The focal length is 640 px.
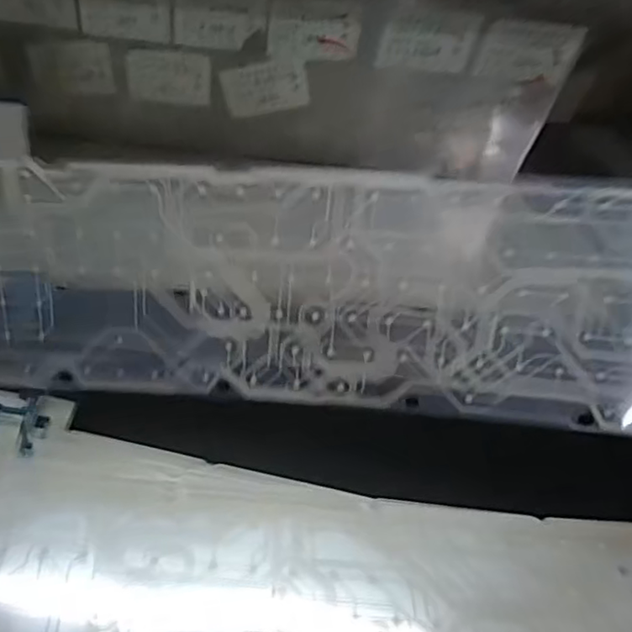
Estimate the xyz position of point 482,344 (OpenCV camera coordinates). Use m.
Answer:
(0.082, 0.017, 0.347)

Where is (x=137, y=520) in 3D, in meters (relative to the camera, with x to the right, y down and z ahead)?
(-0.089, 0.102, 0.299)

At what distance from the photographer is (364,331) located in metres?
0.35

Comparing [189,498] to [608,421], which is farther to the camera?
[608,421]

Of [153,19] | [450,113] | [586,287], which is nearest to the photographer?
[586,287]

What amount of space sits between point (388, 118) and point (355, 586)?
1.099 feet

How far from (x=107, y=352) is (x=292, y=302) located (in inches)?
4.17

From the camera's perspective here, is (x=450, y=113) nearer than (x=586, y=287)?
No

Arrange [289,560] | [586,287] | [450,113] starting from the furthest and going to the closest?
[450,113] > [586,287] > [289,560]

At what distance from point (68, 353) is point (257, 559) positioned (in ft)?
0.50

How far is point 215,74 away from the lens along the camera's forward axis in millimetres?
464

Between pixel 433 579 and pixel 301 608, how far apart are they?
67mm

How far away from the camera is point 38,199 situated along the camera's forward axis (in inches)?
12.30

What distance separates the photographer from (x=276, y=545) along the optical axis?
30.4 cm

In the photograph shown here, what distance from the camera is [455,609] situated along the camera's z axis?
11.93 inches

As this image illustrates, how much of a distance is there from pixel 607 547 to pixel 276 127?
352 millimetres

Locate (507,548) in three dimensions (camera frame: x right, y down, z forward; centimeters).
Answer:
(9.2, 11.7, 32.6)

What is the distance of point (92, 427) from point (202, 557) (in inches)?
4.41

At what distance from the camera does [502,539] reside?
0.33 meters

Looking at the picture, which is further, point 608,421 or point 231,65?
point 231,65

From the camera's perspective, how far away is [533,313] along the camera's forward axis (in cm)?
34.4

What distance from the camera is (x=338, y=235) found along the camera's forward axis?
0.34 meters

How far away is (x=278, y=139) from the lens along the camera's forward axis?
510mm
